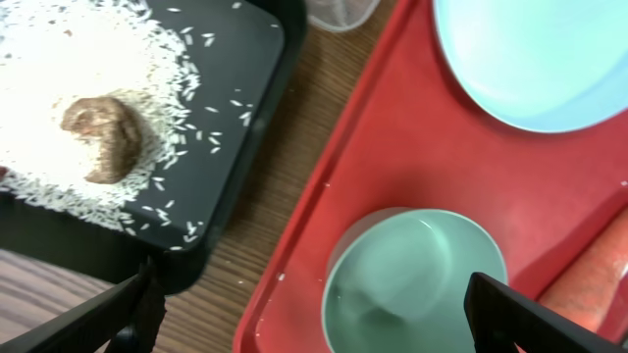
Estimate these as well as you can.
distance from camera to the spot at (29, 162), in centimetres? 18.8 centimetres
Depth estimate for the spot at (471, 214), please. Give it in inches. 9.5 inches
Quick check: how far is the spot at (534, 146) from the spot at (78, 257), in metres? 0.313 metres
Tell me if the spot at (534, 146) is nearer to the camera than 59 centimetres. yes
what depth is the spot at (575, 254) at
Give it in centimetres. 26.1 centimetres
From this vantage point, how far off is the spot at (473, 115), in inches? 8.9 inches
